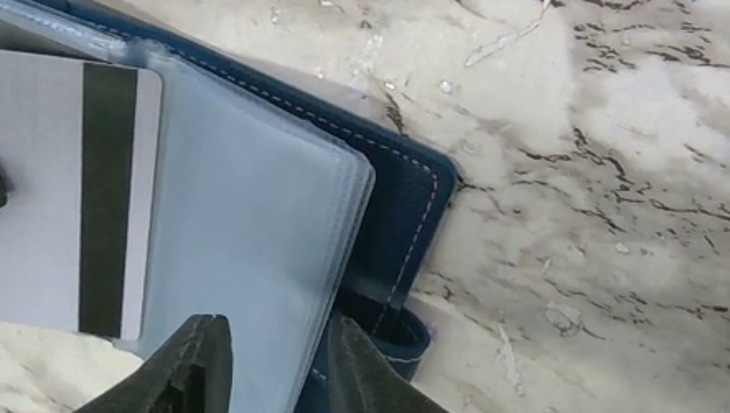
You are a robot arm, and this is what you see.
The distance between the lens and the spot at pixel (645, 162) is 14 cm.
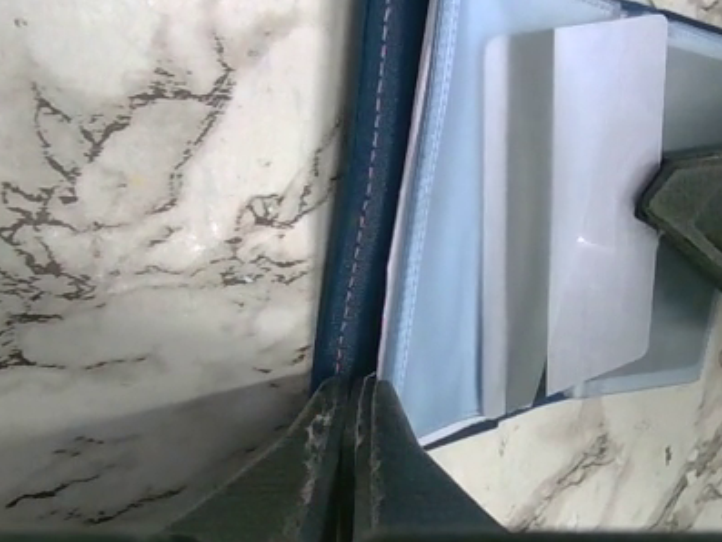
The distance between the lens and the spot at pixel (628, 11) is 18 cm.
